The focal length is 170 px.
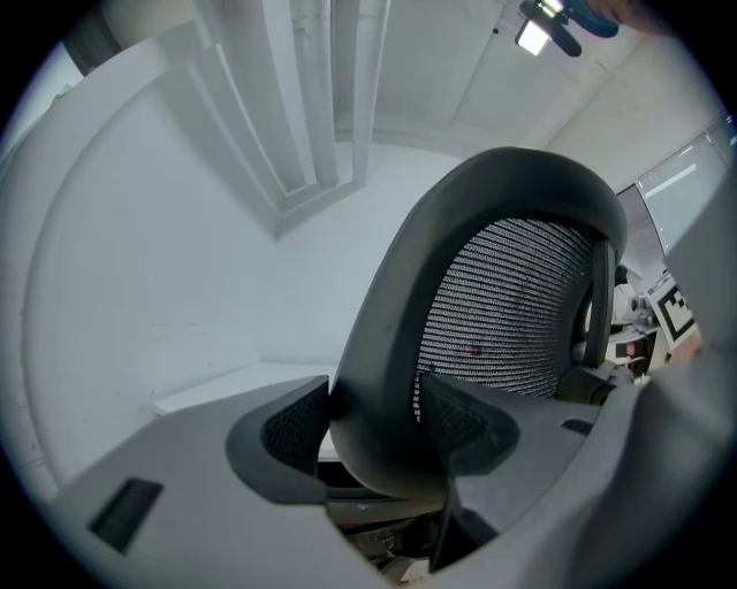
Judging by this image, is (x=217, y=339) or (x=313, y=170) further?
(x=313, y=170)

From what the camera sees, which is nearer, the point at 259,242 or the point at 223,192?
the point at 223,192

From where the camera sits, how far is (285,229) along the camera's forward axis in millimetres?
944

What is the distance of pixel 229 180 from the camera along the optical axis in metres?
0.497

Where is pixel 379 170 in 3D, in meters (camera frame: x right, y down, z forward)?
(0.053, -0.869, 1.085)

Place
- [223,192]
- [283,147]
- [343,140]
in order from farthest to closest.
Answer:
[343,140] → [283,147] → [223,192]

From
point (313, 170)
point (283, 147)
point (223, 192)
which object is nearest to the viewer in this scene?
point (223, 192)

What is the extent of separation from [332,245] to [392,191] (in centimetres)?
55.2

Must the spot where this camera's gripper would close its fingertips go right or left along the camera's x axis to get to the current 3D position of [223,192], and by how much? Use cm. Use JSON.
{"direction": "left", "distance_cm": 56.8}

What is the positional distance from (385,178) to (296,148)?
600 millimetres

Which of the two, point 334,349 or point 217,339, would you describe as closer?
point 217,339

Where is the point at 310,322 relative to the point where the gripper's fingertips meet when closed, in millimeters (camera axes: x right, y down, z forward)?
(-326, 101, 750)

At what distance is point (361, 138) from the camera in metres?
0.716

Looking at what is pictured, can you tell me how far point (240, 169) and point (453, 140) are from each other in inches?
75.32

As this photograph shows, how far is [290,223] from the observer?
95.4 centimetres

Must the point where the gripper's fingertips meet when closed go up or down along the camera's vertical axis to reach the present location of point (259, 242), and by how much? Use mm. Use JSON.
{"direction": "up", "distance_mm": 317}

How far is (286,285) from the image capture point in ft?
2.898

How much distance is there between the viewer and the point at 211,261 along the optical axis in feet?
1.558

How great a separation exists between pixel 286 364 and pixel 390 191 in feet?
3.955

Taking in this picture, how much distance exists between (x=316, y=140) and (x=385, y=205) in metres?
0.546

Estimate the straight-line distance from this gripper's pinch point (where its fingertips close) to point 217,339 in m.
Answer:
0.698

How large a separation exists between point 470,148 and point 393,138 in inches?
33.33

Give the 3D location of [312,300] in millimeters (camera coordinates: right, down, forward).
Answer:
(-311, 42, 881)

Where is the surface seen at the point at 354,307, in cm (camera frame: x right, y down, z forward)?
(-9.3, 7.7, 89.3)

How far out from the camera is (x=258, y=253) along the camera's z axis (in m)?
0.784

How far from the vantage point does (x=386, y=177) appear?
3.528ft

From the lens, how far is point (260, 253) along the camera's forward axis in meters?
0.804
